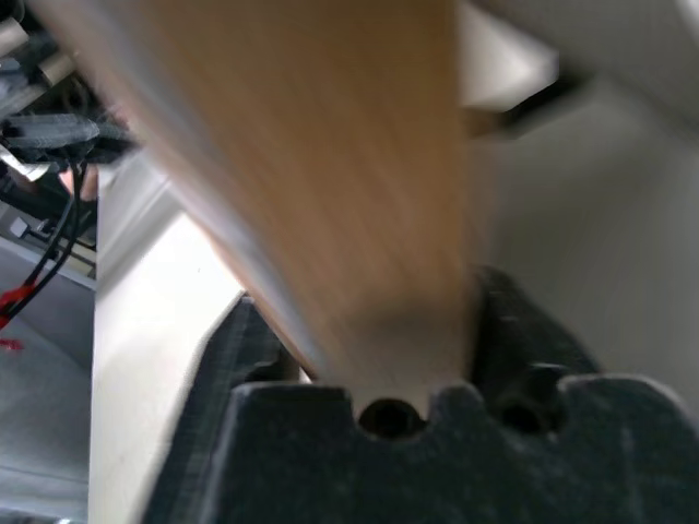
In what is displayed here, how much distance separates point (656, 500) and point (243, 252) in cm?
6.1

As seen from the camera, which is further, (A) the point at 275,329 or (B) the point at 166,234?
(B) the point at 166,234

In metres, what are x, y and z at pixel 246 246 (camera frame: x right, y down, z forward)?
(-0.016, -0.003, 0.071)

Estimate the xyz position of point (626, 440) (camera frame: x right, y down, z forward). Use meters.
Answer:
(0.034, 0.022, 0.052)

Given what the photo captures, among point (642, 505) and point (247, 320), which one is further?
point (247, 320)

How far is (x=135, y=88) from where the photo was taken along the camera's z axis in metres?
0.06

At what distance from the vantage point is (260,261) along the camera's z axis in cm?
7.1

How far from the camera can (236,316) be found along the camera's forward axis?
0.08 metres

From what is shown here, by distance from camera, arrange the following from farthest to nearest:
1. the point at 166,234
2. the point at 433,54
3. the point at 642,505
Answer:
the point at 166,234, the point at 433,54, the point at 642,505

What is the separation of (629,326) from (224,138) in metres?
0.09

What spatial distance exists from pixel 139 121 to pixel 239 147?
0.02 m

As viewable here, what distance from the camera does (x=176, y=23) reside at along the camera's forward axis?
0.179 feet

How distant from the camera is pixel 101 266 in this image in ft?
1.09

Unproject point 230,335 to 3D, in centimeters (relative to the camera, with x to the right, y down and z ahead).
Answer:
(-1.9, 1.2, 7.1)

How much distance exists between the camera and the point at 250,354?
0.07 m

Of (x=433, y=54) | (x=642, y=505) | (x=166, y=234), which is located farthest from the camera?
(x=166, y=234)

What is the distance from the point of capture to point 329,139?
62 millimetres

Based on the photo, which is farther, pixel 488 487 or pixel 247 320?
pixel 247 320

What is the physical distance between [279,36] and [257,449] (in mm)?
51

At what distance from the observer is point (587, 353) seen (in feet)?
0.23

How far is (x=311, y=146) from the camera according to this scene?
0.06m

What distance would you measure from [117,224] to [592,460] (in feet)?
1.23
